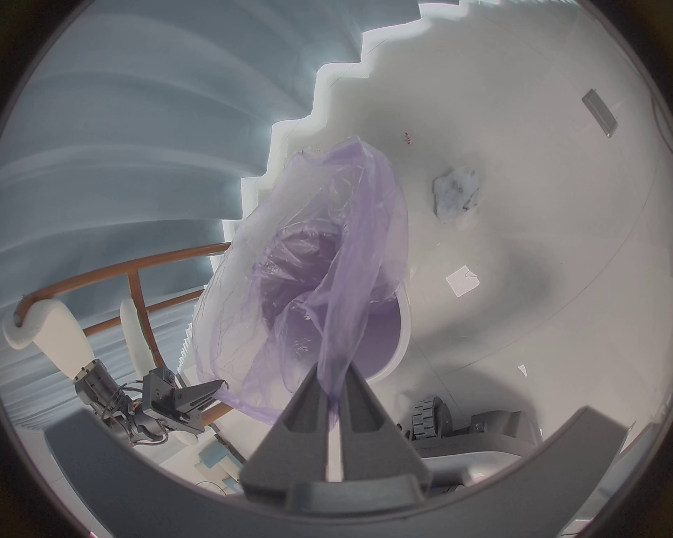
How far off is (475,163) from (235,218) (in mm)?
674

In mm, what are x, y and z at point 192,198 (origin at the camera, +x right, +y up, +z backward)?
(-393, 198, -402)

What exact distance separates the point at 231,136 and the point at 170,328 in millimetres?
1195

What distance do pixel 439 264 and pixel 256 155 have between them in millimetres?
538

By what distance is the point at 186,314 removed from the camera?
0.903 metres

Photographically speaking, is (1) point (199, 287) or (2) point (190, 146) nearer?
(2) point (190, 146)

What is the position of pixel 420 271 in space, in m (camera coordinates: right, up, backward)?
(0.186, -0.003, -0.379)

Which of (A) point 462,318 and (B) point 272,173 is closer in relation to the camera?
(A) point 462,318

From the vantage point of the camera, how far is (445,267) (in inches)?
13.75

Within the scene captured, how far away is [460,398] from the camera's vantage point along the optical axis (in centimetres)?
35.1

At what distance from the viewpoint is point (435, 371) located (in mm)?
373

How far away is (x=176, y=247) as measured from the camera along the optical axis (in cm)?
44.2

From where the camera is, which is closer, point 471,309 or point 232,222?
point 471,309

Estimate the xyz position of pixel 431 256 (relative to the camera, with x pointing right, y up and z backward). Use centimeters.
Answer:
(20.6, 3.1, -36.3)

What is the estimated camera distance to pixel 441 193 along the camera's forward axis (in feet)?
1.001

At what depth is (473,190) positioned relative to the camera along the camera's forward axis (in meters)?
0.228

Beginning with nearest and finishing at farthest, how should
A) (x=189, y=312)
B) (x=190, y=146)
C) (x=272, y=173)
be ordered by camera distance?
(x=190, y=146) → (x=272, y=173) → (x=189, y=312)

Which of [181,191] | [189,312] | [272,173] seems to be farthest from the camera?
[189,312]

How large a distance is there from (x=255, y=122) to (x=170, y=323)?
1.153m

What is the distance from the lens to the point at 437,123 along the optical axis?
0.950ft

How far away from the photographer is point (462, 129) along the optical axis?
27.2 cm

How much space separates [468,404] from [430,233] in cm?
45.6

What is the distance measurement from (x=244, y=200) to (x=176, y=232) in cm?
23.8
